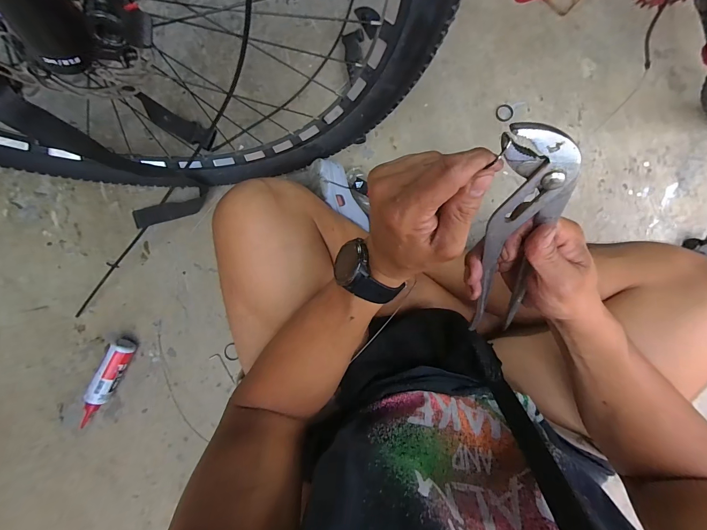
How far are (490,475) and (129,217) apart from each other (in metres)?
0.731

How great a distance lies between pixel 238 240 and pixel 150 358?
1.409 ft

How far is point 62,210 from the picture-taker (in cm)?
65.1

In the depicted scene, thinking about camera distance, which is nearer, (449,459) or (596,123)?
(449,459)

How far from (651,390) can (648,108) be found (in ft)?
2.023

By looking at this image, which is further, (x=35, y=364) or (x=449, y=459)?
(x=35, y=364)

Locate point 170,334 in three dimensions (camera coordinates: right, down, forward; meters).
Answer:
(-0.361, 0.137, 0.629)

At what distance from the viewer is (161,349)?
627mm

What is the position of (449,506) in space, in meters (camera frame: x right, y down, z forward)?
(0.083, 0.210, 0.278)

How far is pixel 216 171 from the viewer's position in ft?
1.883

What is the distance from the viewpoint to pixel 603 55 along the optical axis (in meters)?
0.635

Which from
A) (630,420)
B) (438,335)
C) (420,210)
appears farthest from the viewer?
(438,335)

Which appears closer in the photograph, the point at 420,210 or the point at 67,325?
the point at 420,210

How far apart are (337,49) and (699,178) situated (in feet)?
2.508

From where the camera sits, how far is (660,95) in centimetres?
63.9

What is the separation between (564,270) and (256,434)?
12.11 inches

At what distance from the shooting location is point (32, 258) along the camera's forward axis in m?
0.620

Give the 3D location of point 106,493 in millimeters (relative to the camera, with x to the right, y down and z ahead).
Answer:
(-505, 467, 653)

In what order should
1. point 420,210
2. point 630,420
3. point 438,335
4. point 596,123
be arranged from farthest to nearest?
1. point 596,123
2. point 438,335
3. point 630,420
4. point 420,210

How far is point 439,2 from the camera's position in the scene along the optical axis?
0.938 ft

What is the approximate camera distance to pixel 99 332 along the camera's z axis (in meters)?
0.640

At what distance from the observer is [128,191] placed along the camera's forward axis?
0.628 m

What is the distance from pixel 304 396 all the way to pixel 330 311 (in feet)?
0.319
